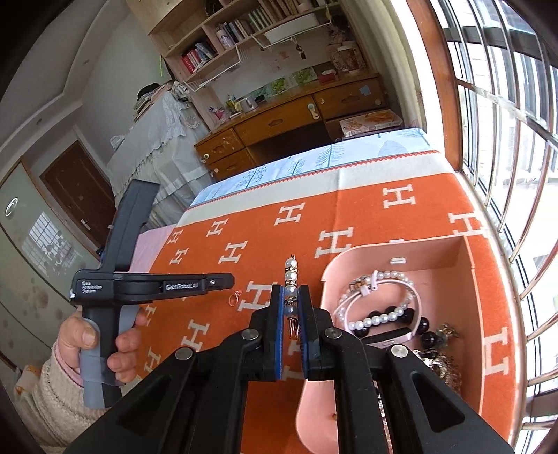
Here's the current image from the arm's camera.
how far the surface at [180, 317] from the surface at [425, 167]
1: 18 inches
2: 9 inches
1: 18 inches
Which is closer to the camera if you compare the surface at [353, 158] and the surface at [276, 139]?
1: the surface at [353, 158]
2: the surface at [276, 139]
1: the surface at [353, 158]
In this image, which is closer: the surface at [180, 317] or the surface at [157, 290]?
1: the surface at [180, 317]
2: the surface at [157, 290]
2: the surface at [157, 290]
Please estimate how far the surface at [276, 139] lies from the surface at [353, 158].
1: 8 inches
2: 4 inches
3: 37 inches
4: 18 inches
3: 37 inches
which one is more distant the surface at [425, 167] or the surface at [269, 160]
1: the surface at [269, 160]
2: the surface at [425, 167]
1: the surface at [269, 160]
